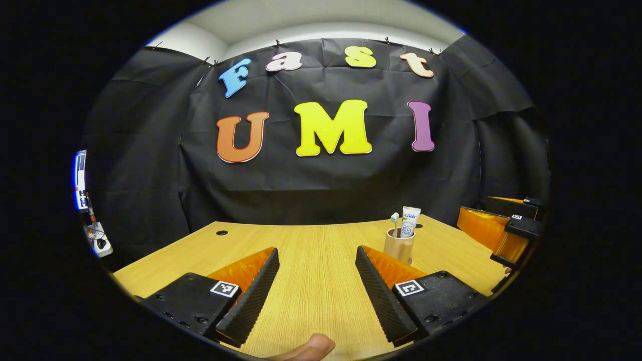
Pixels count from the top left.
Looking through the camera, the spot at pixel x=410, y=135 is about twenty-two inches away.
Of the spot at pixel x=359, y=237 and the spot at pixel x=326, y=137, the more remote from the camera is the spot at pixel x=326, y=137.
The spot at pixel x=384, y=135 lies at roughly twenty-three inches from the camera.
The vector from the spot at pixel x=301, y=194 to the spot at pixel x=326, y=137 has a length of ten inches.
